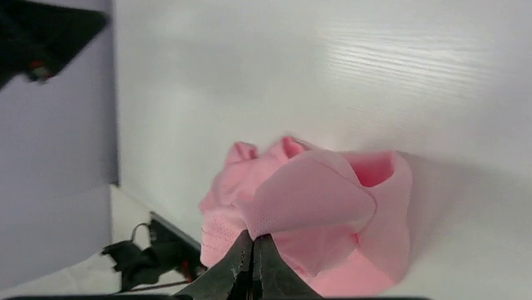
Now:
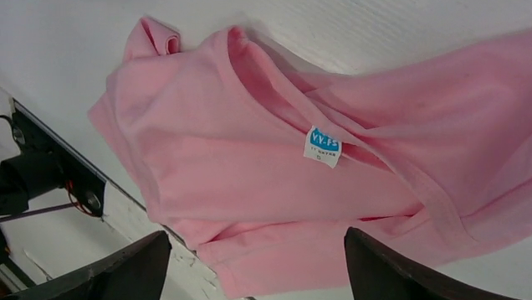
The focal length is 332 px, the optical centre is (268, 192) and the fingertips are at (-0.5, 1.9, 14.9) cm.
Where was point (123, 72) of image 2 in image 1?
[224, 172]
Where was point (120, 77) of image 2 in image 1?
[222, 176]
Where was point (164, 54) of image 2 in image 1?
[247, 158]
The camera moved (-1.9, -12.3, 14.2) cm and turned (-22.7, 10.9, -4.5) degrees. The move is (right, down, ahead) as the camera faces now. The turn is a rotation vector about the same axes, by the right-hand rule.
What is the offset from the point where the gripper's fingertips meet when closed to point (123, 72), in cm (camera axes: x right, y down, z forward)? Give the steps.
In image 1: (224, 172)
Lens distortion: small
With the camera's turn undone = (224, 172) rotated by (22.7, -10.9, 4.5) degrees = (155, 17)
Disparity in y = 17 - 72 = -55 px
Pixels from centre = 17 - 192 = -175 px
Depth = (focal length × move down - pixels from centre × move ahead) / disparity = (332 × (-12.3) - (-175) × 14.2) / (-55) = (-4083.6 - (-2485)) / (-55) = -1598.6 / (-55) = 29.1 cm
Right of the camera ≈ -12.9 cm
Down from the camera ≈ -10.6 cm
Offset = (right, down, depth) - fingertips = (-12.9, -10.6, 29.1) - (-0.5, 1.9, 14.9) = (-12.4, -12.5, 14.2) cm
Between the fingers? no
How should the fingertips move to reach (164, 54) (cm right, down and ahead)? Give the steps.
In image 1: (247, 158)
Lens distortion: small
With the camera's turn undone = (247, 158) rotated by (22.7, -10.9, 4.5) degrees = (183, 3)
Disparity in y = 3 - 54 = -51 px
Pixels from centre = 3 - 192 = -189 px
Depth = (focal length × move down - pixels from centre × move ahead) / disparity = (332 × (-12.3) - (-189) × 14.2) / (-51) = (-4083.6 - (-2683.8)) / (-51) = -1399.8 / (-51) = 27.4 cm
Right of the camera ≈ -8.7 cm
Down from the camera ≈ -11.6 cm
Offset = (right, down, depth) - fingertips = (-8.7, -11.6, 27.4) - (-0.5, 1.9, 14.9) = (-8.2, -13.5, 12.5) cm
Between the fingers? no
